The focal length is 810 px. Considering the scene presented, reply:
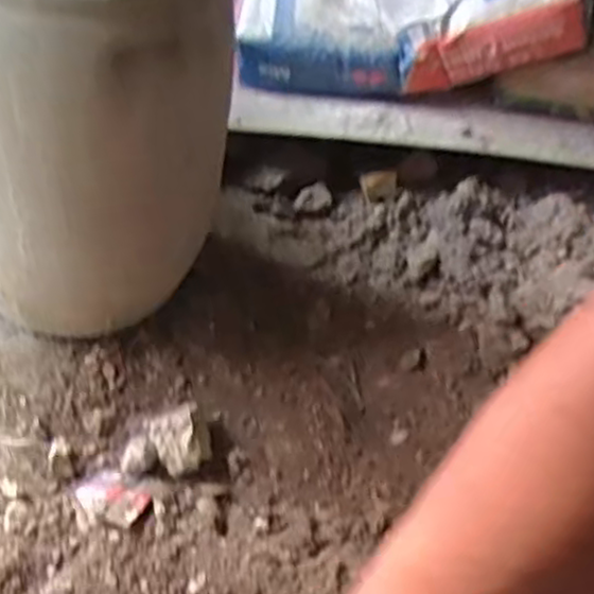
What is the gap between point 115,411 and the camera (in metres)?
1.000

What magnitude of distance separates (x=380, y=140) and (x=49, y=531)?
786mm

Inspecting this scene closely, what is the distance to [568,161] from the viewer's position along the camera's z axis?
4.334ft

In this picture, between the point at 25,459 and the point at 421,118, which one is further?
the point at 421,118

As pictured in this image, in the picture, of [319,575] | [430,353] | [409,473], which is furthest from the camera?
[430,353]

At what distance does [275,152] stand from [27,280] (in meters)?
0.527

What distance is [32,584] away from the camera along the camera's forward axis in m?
0.814

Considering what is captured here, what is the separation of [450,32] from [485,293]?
40.8cm

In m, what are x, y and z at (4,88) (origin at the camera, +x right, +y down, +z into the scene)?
(-0.283, -0.203, 0.761)

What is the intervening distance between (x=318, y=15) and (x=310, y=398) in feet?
2.095

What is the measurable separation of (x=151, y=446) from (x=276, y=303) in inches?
13.36

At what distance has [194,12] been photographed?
831 millimetres

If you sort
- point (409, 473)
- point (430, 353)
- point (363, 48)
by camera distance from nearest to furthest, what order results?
1. point (409, 473)
2. point (430, 353)
3. point (363, 48)

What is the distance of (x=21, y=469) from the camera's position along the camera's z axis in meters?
0.921

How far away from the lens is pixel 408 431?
1.080 m

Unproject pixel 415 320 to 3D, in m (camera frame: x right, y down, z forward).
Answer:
(0.176, 0.035, 1.221)

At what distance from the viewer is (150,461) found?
93.7 centimetres

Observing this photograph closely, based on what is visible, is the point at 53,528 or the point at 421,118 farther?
the point at 421,118

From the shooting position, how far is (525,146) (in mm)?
1315

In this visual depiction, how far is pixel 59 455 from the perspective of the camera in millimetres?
934

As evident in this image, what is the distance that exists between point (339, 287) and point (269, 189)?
0.208m

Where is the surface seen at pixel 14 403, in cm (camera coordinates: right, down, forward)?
(-35.3, 13.4, 98.5)

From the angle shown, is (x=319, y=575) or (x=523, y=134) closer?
(x=319, y=575)
